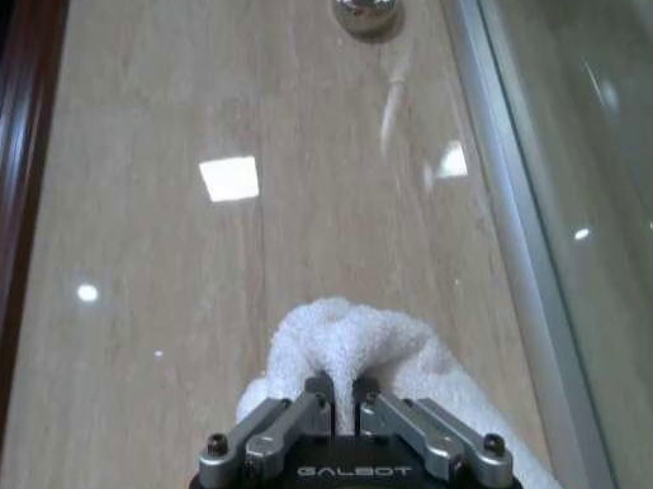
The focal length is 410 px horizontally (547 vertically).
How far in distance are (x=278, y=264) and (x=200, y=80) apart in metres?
0.172

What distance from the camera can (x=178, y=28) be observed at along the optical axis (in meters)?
0.431

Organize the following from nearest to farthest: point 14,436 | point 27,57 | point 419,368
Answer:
point 419,368 < point 14,436 < point 27,57

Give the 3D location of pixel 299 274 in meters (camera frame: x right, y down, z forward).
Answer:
(-0.023, 0.019, 0.349)

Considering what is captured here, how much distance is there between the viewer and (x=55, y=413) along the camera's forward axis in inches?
11.93

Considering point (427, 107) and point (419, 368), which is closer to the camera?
point (419, 368)

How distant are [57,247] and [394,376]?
0.996ft

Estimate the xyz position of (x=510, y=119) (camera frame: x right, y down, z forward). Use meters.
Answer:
(0.162, -0.083, 0.364)

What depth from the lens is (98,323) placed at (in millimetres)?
326

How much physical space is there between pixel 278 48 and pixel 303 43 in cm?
2.7

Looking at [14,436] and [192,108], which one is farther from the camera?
[192,108]

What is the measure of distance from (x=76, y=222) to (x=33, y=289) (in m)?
0.054

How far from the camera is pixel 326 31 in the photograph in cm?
43.3

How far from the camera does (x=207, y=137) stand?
39.0 centimetres

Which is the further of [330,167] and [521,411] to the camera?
[330,167]

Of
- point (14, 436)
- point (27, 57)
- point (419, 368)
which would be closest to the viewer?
point (419, 368)

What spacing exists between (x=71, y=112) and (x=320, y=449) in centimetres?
38.5

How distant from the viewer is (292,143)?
39.0 centimetres

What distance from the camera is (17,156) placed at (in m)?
0.358

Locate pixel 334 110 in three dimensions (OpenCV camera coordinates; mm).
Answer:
(7, -98, 403)

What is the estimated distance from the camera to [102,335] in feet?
1.060

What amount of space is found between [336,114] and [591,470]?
0.298m

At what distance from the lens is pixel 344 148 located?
1.278 feet
